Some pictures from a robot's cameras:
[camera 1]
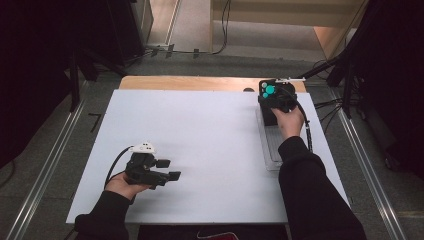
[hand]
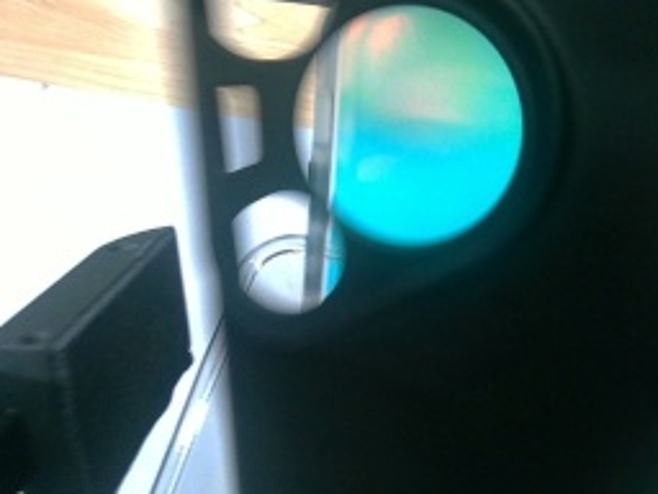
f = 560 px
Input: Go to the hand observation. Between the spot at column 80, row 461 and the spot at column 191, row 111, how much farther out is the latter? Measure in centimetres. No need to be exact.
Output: 17
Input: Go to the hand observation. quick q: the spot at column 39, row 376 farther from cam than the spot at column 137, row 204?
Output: Nope.
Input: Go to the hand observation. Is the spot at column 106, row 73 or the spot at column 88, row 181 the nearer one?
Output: spot at column 88, row 181
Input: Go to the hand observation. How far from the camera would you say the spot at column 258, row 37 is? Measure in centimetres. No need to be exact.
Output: 30
